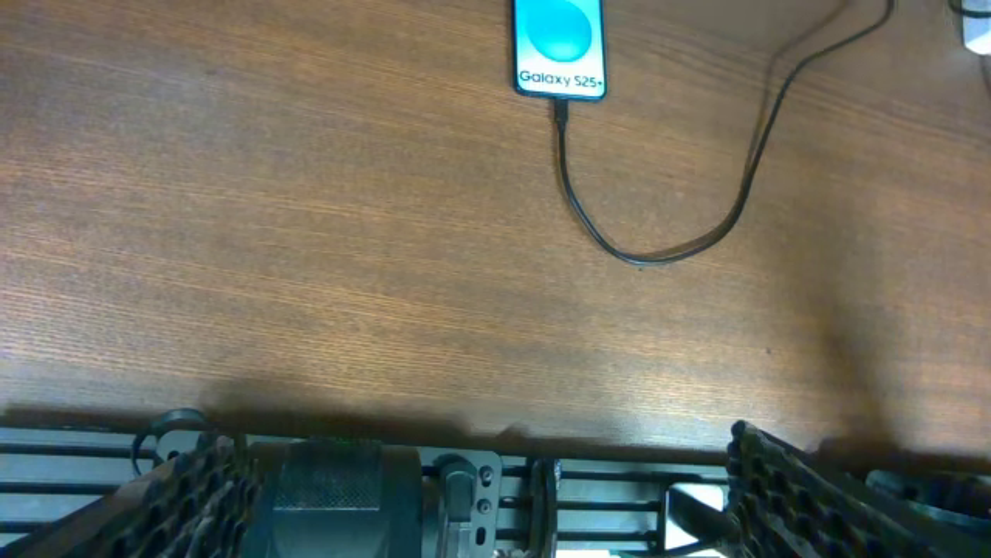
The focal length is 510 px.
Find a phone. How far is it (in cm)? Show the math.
Pixel: (559, 25)
Edges: (514, 50), (604, 50)
Apparent size = 604 - 514 = 90 px
True size ≈ 7.5 cm
Depth = focal length · true size / apparent size = 510 · 7.5 / 90 = 42.5 cm
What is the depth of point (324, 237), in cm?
34.2
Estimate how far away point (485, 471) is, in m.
0.323
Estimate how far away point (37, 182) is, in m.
0.303
